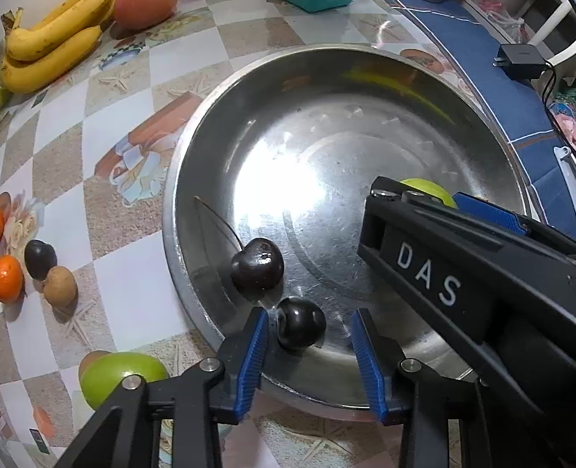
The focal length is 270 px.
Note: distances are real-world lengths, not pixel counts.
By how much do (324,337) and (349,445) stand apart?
7.6 centimetres

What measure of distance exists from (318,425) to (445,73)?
1.038ft

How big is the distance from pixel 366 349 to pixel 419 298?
0.113ft

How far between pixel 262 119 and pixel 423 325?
0.17 m

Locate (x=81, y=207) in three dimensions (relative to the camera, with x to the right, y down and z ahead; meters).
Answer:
(-0.147, -0.020, 0.148)

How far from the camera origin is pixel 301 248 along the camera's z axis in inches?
5.96

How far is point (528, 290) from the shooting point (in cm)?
2.8

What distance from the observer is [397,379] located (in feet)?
0.21

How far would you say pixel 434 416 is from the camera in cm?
4.7

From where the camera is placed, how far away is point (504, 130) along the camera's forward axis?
190 millimetres

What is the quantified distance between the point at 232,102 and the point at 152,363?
15.1 cm

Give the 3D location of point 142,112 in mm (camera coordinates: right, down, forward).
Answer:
(-111, -92, 165)

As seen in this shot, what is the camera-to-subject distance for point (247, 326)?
0.324 ft

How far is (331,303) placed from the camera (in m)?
0.14

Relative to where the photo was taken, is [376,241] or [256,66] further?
[256,66]

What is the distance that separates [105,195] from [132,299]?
7.3cm

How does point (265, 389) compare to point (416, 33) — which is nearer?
point (265, 389)

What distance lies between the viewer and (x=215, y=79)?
175mm

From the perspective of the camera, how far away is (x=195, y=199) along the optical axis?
0.435ft

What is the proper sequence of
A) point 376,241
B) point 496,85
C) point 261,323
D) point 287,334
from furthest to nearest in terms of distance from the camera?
point 496,85
point 287,334
point 261,323
point 376,241

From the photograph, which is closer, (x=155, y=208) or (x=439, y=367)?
(x=439, y=367)

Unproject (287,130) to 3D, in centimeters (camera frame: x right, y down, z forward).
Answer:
(-0.1, -6.8, 16.7)

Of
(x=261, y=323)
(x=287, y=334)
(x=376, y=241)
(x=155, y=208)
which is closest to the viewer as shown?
(x=376, y=241)
